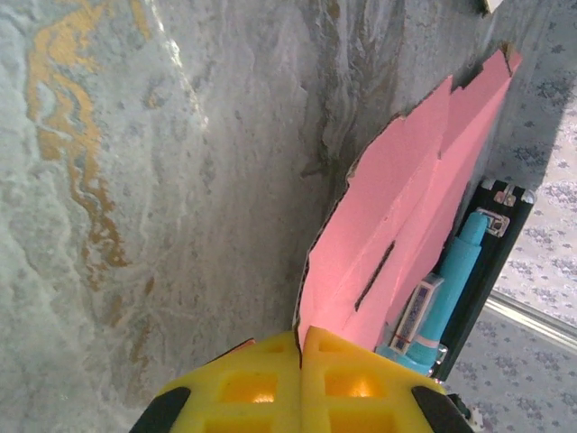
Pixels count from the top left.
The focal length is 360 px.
By my estimate, pixel 407,146 is 181 mm from the camera.
The estimated depth of pixel 155,275 from the camera is 90 mm.
The camera sees pixel 142,149 at a depth of 74 mm.
The vector from pixel 178,413 to pixel 142,149 has a length of 51 mm.
